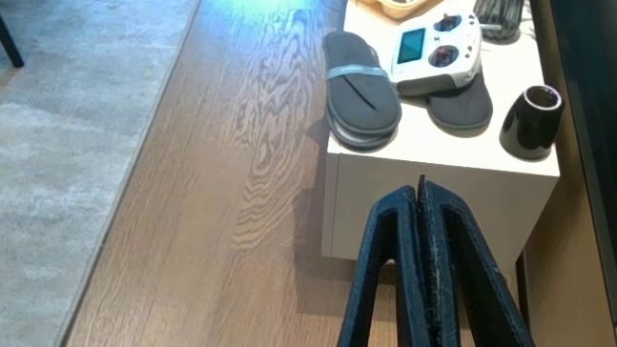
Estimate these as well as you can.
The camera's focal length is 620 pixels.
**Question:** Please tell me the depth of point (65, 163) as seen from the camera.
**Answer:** Around 1.48 metres

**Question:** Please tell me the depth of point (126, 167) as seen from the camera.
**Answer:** Around 1.47 metres

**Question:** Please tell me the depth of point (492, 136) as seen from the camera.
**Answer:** Around 1.01 metres

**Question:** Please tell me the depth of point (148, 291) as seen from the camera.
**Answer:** Around 1.26 metres

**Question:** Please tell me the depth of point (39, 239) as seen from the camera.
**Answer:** Around 1.33 metres

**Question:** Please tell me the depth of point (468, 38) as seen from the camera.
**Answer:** Around 1.04 metres

